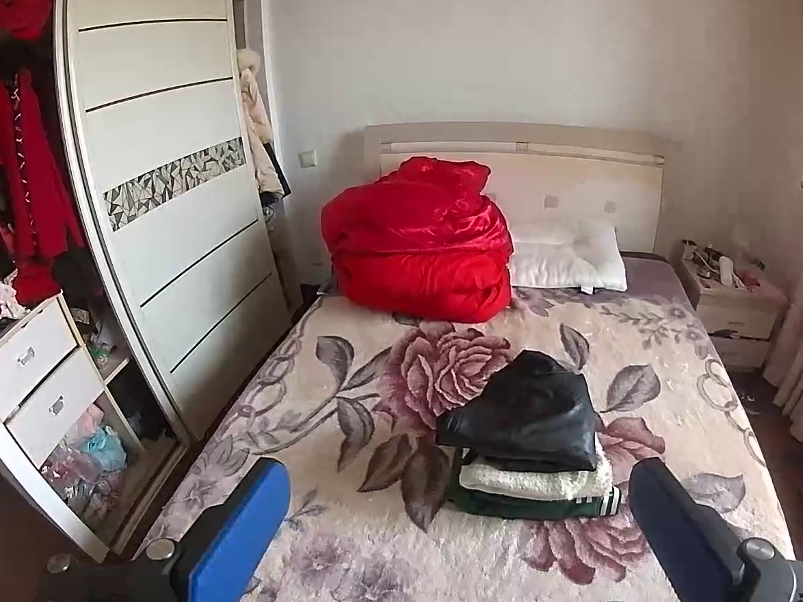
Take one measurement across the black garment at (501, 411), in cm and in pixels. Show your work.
Real span: about 26.1 cm
Edge pixels: (449, 411), (594, 411)
Apparent span = 594 - 449 = 145 px
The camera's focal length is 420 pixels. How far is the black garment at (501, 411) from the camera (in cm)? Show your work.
Distance = focal length * real span / apparent span = 420 * 26.1 / 145 = 75.6 cm
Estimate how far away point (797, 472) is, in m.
1.115
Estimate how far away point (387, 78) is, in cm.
152.2
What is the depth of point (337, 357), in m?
1.159
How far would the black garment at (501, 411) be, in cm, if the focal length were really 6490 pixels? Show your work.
Distance = focal length * real span / apparent span = 6490 * 26.1 / 145 = 1168.2 cm
